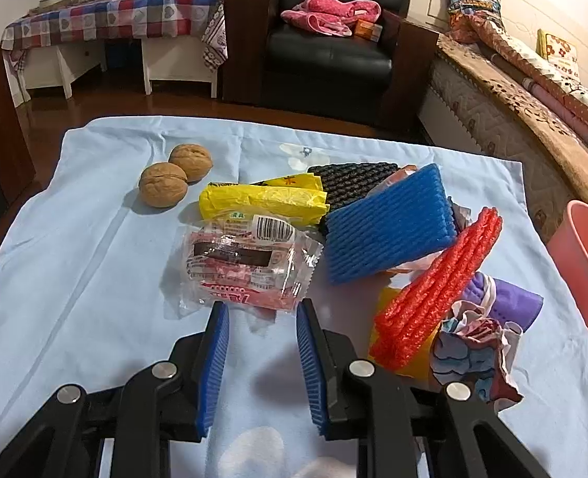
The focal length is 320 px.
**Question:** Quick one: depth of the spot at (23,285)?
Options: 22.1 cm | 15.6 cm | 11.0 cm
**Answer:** 15.6 cm

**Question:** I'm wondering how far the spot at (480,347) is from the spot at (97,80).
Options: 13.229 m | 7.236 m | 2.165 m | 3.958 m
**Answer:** 2.165 m

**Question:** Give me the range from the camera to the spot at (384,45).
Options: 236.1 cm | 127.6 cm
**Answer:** 127.6 cm

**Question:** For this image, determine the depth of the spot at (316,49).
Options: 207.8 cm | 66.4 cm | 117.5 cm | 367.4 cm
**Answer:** 117.5 cm

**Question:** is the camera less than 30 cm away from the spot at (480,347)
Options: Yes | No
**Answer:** Yes

